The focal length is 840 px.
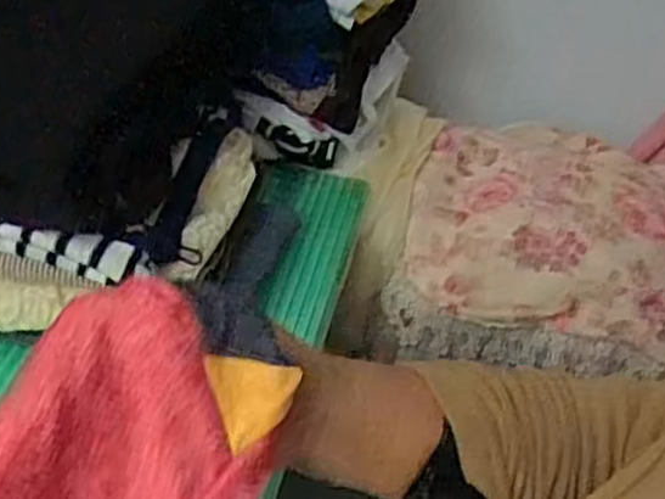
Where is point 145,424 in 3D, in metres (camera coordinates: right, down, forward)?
(-0.073, 0.068, 0.331)

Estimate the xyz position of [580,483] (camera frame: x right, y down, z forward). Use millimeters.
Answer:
(118, 111, 394)

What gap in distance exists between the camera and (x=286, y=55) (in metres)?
0.794

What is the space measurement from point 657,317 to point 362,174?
0.311 metres

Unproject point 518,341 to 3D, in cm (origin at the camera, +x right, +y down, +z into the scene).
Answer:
(17.8, 8.8, 79.9)

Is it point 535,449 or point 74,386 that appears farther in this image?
point 535,449

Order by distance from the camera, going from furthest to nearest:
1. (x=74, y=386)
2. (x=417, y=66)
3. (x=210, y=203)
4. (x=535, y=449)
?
1. (x=417, y=66)
2. (x=210, y=203)
3. (x=535, y=449)
4. (x=74, y=386)

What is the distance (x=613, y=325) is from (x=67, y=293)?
480 millimetres

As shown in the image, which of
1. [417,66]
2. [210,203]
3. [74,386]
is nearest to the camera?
[74,386]

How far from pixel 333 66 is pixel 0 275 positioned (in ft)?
1.277

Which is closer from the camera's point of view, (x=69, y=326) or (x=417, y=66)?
(x=69, y=326)

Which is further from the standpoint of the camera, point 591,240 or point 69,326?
point 591,240

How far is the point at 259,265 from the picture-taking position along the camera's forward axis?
0.748 m

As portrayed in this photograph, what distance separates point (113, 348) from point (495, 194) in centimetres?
57.1

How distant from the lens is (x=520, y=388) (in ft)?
1.314

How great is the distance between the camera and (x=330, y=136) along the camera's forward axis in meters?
0.819

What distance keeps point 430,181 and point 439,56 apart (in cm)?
21.9

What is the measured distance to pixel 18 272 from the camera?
0.595 m

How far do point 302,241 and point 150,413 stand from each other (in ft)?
1.477

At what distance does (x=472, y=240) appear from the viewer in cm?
79.1

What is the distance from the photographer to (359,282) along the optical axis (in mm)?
795

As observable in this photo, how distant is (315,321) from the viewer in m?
0.780

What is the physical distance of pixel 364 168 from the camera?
2.768ft
